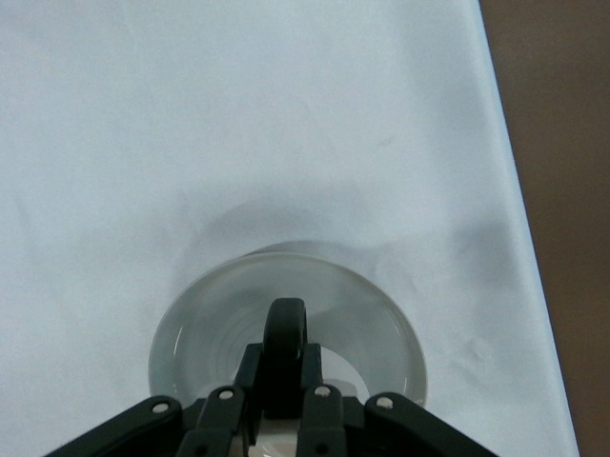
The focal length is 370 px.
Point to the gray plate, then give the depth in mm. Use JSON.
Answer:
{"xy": [205, 328], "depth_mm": 221}

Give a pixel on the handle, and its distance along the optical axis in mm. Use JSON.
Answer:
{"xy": [285, 335], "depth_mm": 143}

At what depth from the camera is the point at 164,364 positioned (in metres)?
0.224

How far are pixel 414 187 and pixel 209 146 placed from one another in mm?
130

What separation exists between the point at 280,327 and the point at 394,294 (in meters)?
0.114

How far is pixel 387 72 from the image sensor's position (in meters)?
0.216

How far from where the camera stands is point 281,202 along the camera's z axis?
9.22 inches

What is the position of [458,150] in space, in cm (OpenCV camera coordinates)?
(9.1, -4.8, 22.1)

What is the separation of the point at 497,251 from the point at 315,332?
0.409ft

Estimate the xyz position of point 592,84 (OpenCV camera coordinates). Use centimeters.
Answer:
(16.4, -8.4, 21.0)

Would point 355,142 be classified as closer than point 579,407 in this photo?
Yes

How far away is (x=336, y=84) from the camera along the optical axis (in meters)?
0.219

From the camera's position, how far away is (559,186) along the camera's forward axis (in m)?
0.221

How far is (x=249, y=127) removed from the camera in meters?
0.227

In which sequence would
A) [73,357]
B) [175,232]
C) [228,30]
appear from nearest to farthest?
1. [228,30]
2. [175,232]
3. [73,357]

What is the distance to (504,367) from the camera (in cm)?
24.4

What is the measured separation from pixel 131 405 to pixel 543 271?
299 millimetres

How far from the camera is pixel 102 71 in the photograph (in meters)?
0.227

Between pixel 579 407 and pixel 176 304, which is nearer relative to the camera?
pixel 176 304
